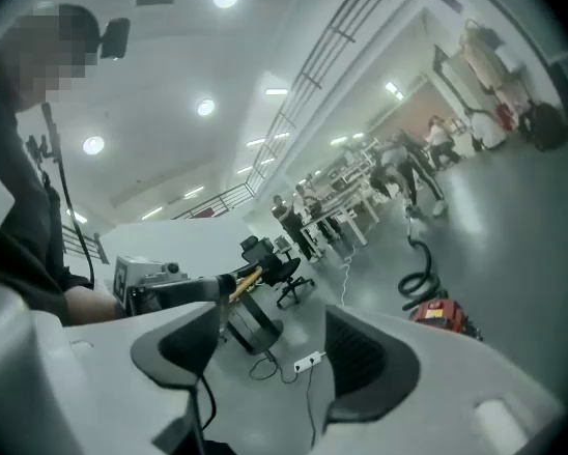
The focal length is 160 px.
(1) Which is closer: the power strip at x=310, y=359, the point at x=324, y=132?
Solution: the power strip at x=310, y=359
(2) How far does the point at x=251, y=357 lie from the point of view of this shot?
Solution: 1.42 m
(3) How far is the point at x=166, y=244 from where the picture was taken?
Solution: 3.21 m
